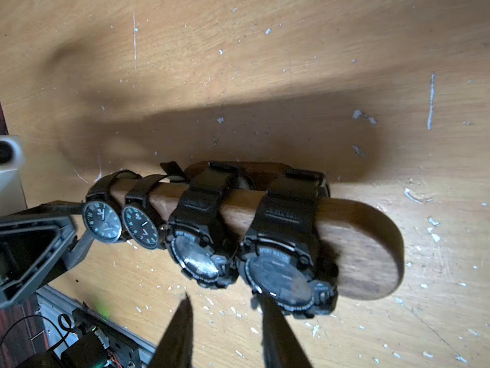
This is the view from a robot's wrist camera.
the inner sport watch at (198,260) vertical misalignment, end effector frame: down by 0.03 m
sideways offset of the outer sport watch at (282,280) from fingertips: right by 0.03 m
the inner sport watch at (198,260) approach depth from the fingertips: 0.06 m
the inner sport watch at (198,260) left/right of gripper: left
